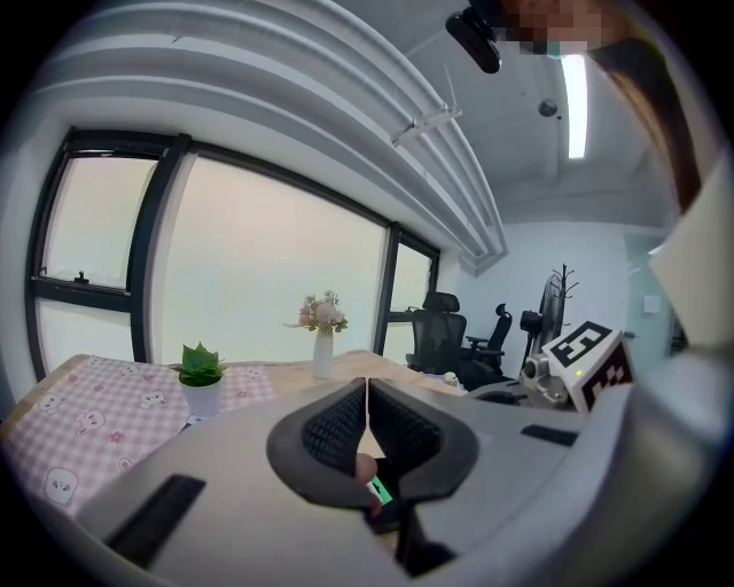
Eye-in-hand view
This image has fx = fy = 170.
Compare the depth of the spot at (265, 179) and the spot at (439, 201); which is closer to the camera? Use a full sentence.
Comparing the spot at (265, 179) with the spot at (439, 201), the nearer to the camera is the spot at (265, 179).
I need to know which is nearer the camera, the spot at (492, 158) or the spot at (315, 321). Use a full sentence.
Of the spot at (492, 158) and the spot at (315, 321), nearest the camera position is the spot at (315, 321).
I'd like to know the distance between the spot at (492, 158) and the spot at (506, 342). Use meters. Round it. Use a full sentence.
The straight-line distance between the spot at (492, 158) and the spot at (506, 342) is 2.8 m.
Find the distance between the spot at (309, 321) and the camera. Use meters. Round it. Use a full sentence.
Seen from the camera, the spot at (309, 321) lies at a depth of 0.6 m.
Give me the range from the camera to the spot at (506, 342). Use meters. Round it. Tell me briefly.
The spot at (506, 342) sits 2.2 m from the camera.
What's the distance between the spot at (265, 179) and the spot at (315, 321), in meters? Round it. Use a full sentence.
The straight-line distance between the spot at (265, 179) and the spot at (315, 321) is 1.0 m.
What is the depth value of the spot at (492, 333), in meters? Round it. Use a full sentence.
The spot at (492, 333) appears at a camera distance of 2.3 m.
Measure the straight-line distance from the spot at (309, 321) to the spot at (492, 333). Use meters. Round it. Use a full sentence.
Taking depth into account, the spot at (309, 321) and the spot at (492, 333) are 2.9 m apart.
